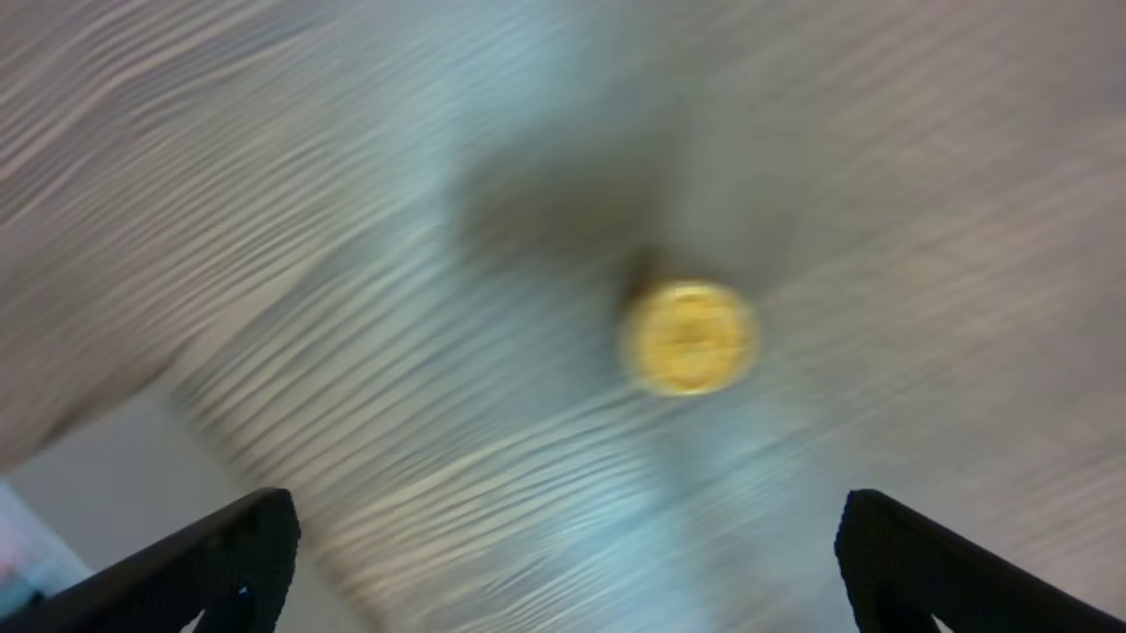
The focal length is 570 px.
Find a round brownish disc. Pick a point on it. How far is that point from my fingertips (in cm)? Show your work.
Where the fingertips would meet: at (556, 523), depth ~ 9.5 cm
Round brownish disc: at (690, 327), depth ~ 24.5 cm
Forward = object depth - fingertip depth = 24.5 - 9.5 = 15.0 cm
Right of the fingertips ~ 5.7 cm
Down from the fingertips ~ -2.9 cm
Distance = sqrt(forward**2 + right**2 + down**2) = sqrt(15.0**2 + 5.7**2 + (-2.9)**2) = 16.3 cm
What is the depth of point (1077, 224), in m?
0.260
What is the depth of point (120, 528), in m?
0.223
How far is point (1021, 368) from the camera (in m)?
0.280
